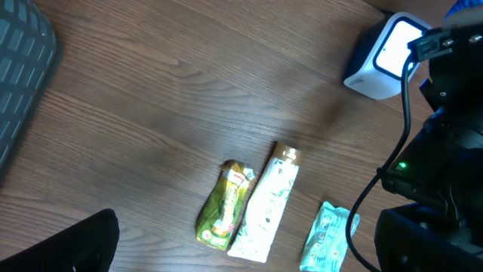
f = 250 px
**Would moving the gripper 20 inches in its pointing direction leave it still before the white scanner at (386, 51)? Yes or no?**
No.

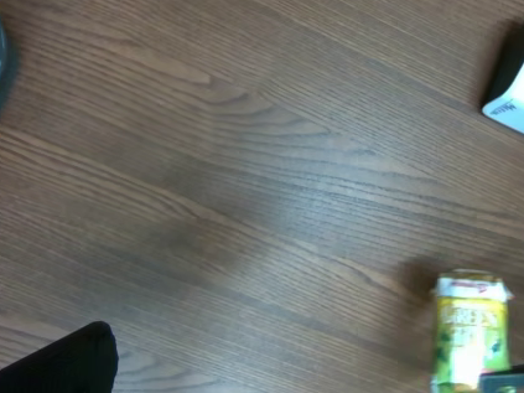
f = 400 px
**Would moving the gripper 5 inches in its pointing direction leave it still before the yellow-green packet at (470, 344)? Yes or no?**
Yes.

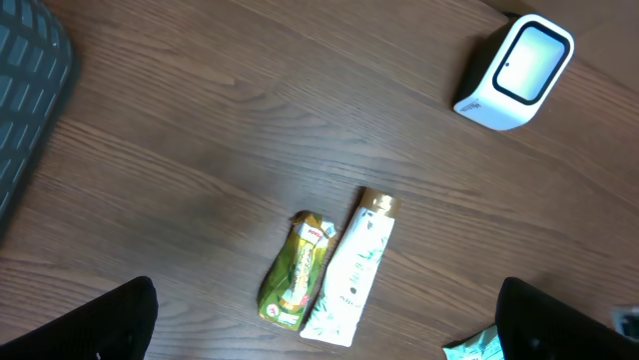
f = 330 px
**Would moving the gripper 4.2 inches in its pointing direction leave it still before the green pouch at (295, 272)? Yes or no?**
Yes.

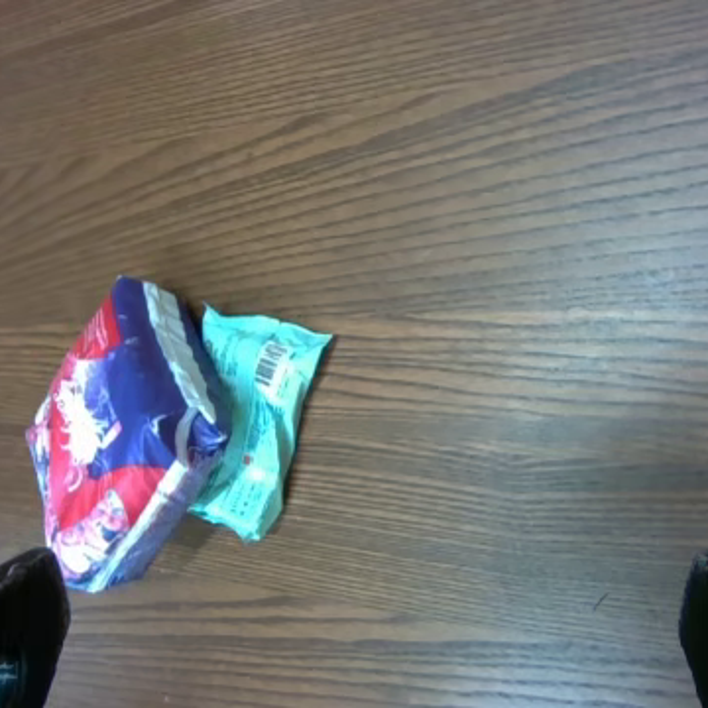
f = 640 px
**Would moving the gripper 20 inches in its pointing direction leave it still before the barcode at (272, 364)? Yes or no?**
No.

